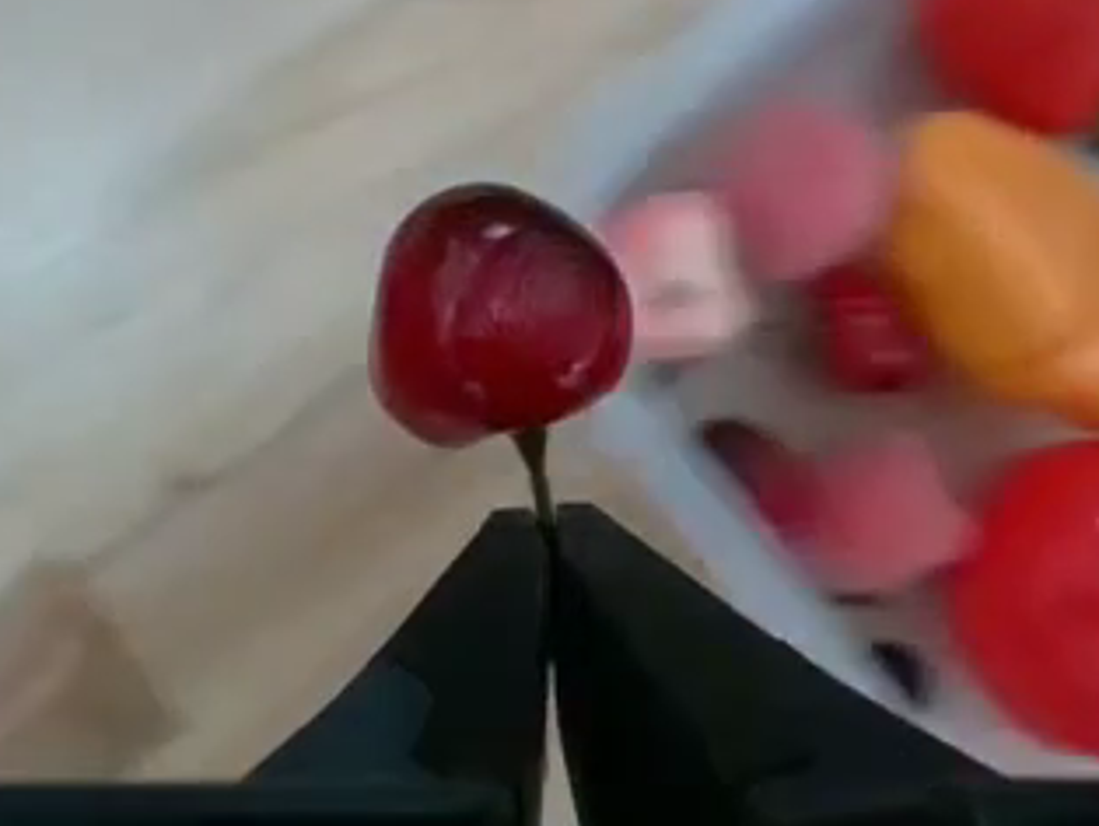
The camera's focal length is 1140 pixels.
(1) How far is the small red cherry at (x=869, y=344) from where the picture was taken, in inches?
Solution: 8.1
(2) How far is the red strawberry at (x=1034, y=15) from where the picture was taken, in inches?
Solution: 8.0
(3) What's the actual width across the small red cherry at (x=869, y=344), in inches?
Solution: 0.6
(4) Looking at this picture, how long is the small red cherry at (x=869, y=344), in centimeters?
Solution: 2.3
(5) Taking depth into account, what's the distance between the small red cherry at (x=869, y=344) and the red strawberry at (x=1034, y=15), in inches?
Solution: 2.6
